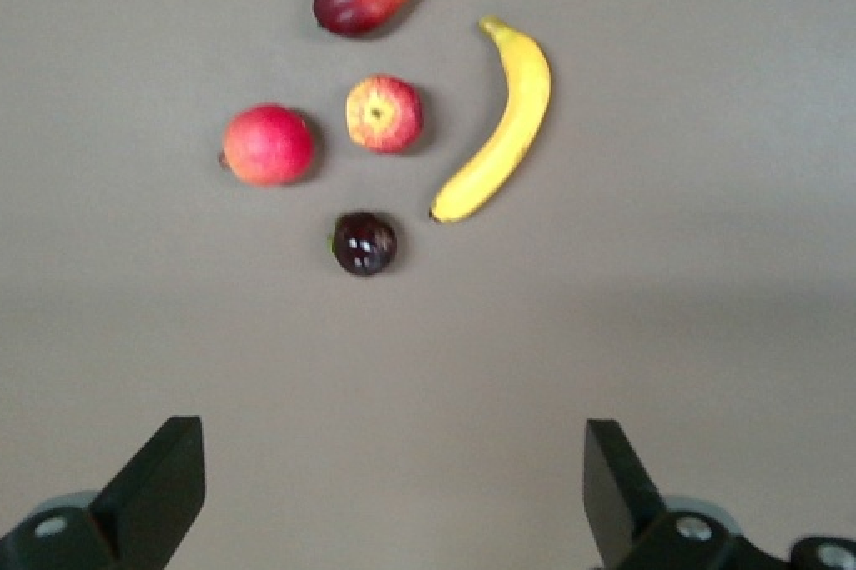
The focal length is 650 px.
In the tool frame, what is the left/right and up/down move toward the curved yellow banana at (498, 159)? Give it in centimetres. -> The gripper should go 6.6 centimetres to the right and 7.0 centimetres up.
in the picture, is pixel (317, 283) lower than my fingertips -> No.
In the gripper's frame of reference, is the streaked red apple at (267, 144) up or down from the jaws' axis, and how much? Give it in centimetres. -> The TCP, moving up or down in the tool frame to center on the streaked red apple at (267, 144), needs to go 8.3 centimetres up.
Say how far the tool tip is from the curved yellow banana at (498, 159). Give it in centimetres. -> It measures 42.5 centimetres.
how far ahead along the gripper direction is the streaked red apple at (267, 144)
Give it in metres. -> That'd be 0.407 metres.
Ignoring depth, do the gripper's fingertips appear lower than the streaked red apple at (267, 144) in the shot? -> Yes.
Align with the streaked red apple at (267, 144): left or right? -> I'm going with left.
